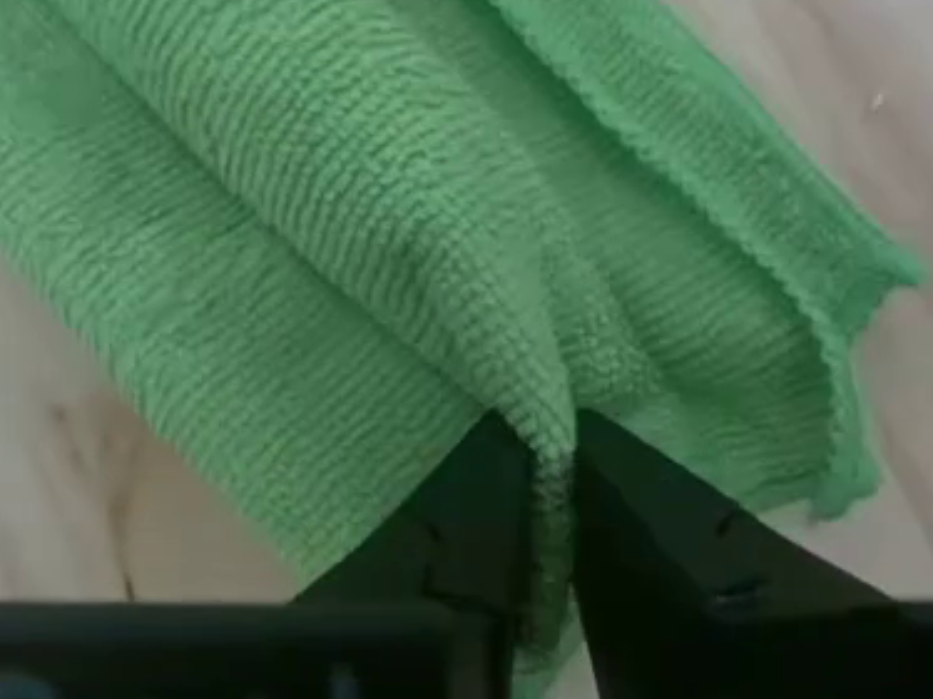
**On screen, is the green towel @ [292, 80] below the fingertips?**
no

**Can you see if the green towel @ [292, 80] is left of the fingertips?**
yes

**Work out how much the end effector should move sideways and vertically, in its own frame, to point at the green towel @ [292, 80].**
left by 3.3 centimeters, up by 4.5 centimeters

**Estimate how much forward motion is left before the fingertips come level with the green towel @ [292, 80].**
~1.5 centimeters

